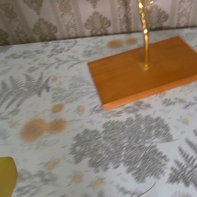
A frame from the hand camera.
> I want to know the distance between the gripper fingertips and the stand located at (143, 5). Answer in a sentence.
I'd put it at 11.0 inches.
